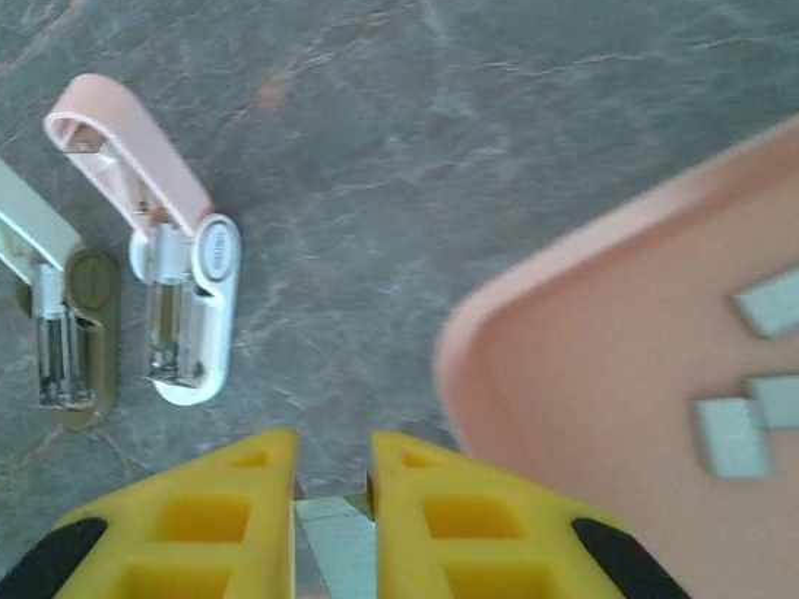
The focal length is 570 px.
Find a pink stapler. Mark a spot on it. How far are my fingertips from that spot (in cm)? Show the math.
Where the fingertips would meet: pixel (339, 458), depth ≈ 9.3 cm
Pink stapler: pixel (183, 244), depth ≈ 18.7 cm
Forward = object depth − fingertip depth = 18.7 − 9.3 = 9.4 cm
Right of the fingertips ≈ -5.1 cm
Down from the fingertips ≈ -3.5 cm
Total distance = √(forward² + right² + down²) = √(9.4² + (-5.1)² + (-3.5)²) = 11.3 cm
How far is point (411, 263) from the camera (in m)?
0.182
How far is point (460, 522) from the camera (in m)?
0.072
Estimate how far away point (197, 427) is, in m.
0.202
